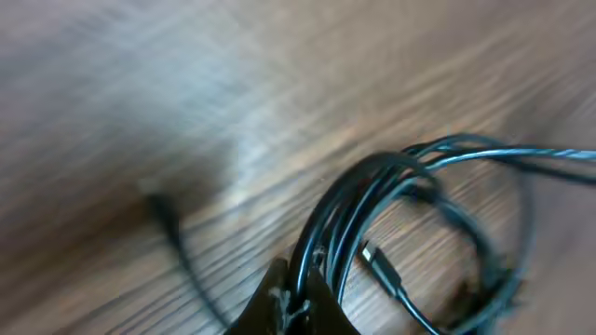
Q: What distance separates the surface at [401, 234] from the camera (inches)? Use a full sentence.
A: Relative to the camera, the surface at [401, 234] sits at a depth of 6.6in.
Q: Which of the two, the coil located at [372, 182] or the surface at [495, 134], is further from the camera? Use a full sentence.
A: Of the coil located at [372, 182] and the surface at [495, 134], the more distant from the viewpoint is the surface at [495, 134].
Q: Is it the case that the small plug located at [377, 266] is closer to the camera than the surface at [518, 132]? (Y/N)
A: Y
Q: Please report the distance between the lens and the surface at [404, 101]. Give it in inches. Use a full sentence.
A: The depth of the surface at [404, 101] is 6.5in.
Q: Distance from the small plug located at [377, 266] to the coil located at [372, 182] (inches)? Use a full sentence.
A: Taking depth into account, the coil located at [372, 182] and the small plug located at [377, 266] are 1.8in apart.
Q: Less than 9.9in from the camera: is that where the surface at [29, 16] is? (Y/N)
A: Y
